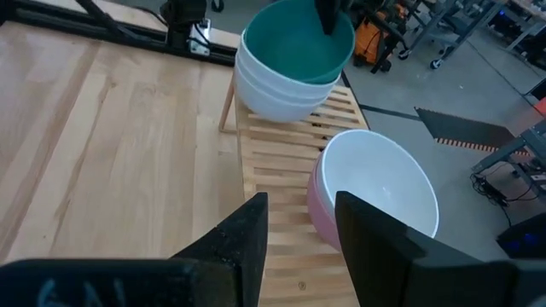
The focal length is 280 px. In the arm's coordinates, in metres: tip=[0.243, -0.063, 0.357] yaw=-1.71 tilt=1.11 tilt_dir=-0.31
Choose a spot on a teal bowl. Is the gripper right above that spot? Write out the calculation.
Teal bowl: at (308, 55)
Going straight down, the gripper lands: below the image
Offset right in the image ≈ 0.082 m
Offset up in the image ≈ 0.353 m
Image right, in the arm's axes = (cos(yaw), sin(yaw)) = (cos(-1.71), sin(-1.71)) = (-0.139, -0.990)
Image up, in the arm's axes = (-sin(yaw), cos(yaw)) = (0.990, -0.139)
Move = offset right × image right + offset up × image up = 0.082 × (-0.139, -0.990) + 0.353 × (0.990, -0.139) = (0.338, -0.130) m
New position = tip + move = (0.243, -0.063) + (0.338, -0.130) = (0.581, -0.193) m
Distance to move = √(0.338² + (-0.130)²) = 0.362 m
Lined up (within 0.02 m)? 0.362 ≥ 0.02, so no
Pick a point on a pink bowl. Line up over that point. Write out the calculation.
Pink bowl: at (322, 221)
Going straight down, the gripper lands: below the image
Offset right in the image ≈ 0.093 m
Offset up in the image ≈ 0.082 m
Image right, in the arm's axes = (cos(yaw), sin(yaw)) = (cos(-1.71), sin(-1.71)) = (-0.139, -0.990)
Image up, in the arm's axes = (-sin(yaw), cos(yaw)) = (0.990, -0.139)
Move = offset right × image right + offset up × image up = 0.093 × (-0.139, -0.990) + 0.082 × (0.990, -0.139) = (0.068, -0.103) m
New position = tip + move = (0.243, -0.063) + (0.068, -0.103) = (0.311, -0.166) m
Distance to move = √(0.068² + (-0.103)²) = 0.123 m
Lined up already (within 0.02 m)? 0.123 ≥ 0.02, so no
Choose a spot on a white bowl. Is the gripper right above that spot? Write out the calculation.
White bowl: at (368, 167)
Going straight down, the gripper lands: below the image
Offset right in the image ≈ 0.165 m
Offset up in the image ≈ 0.165 m
Image right, in the arm's axes = (cos(yaw), sin(yaw)) = (cos(-1.71), sin(-1.71)) = (-0.139, -0.990)
Image up, in the arm's axes = (-sin(yaw), cos(yaw)) = (0.990, -0.139)
Move = offset right × image right + offset up × image up = 0.165 × (-0.139, -0.990) + 0.165 × (0.990, -0.139) = (0.140, -0.186) m
New position = tip + move = (0.243, -0.063) + (0.140, -0.186) = (0.383, -0.249) m
Distance to move = √(0.140² + (-0.186)²) = 0.233 m
Lined up (within 0.02 m)? 0.233 ≥ 0.02, so no
